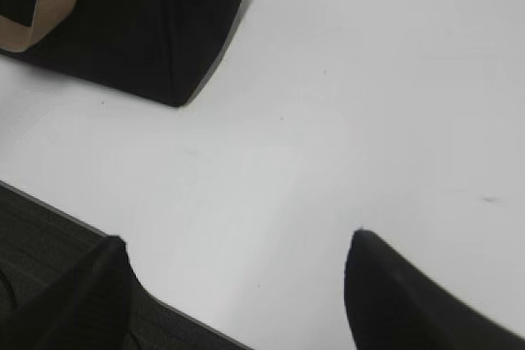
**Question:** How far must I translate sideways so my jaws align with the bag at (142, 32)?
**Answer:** Left by 6.5 centimeters.

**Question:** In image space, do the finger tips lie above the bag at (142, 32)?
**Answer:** No.

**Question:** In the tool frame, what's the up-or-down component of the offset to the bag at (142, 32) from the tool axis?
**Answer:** Up by 3.0 centimeters.

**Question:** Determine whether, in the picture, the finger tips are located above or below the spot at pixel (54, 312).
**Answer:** Above.

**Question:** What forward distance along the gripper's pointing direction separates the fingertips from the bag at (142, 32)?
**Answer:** 24.0 centimeters.

